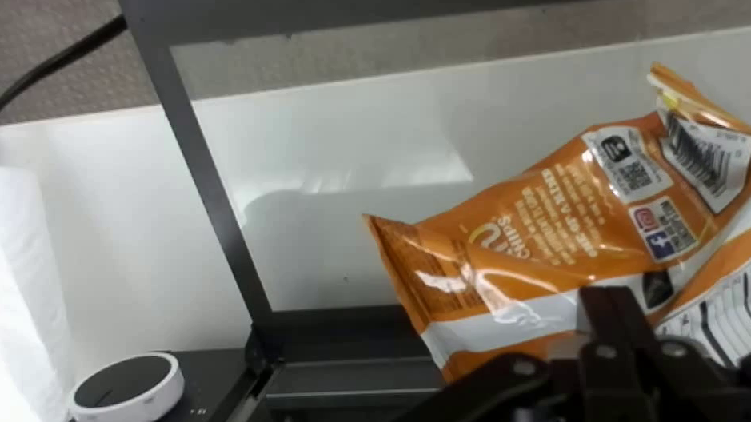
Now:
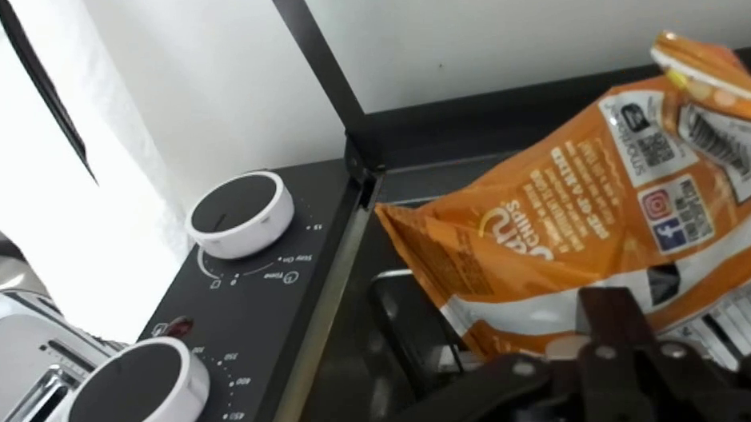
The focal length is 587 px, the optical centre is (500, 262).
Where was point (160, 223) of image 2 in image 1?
[43, 393]
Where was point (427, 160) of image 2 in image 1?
[325, 358]
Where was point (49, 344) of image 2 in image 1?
out of view
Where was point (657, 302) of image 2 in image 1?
moved
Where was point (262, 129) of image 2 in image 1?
[177, 314]
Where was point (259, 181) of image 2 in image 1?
[155, 362]
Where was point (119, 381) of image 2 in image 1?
out of view
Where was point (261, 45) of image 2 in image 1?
[194, 242]
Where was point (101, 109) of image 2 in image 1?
[22, 281]
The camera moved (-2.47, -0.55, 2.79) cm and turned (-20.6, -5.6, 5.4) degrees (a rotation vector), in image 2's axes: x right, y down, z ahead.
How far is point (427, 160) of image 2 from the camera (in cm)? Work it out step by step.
In image 1: (325, 358)
Lens distortion: small
Corrected for the turn = (325, 358) rotated by (20.6, 5.6, -5.4) degrees = (386, 158)
Disparity in x = 386 - 427 = -41 px
Pixels from centre = 386 - 500 = -114 px
Depth = (focal length × move right - pixels from centre × move ahead) / disparity = (587 × (-2.47) - (-114) × 2.79) / (-41) = (-1449.89 - (-318.06)) / (-41) = -1131.83 / (-41) = 27.6 cm
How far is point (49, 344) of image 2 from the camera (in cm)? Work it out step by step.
In image 1: out of view, so can't triangulate
Estimated depth ≈ 35.6 cm
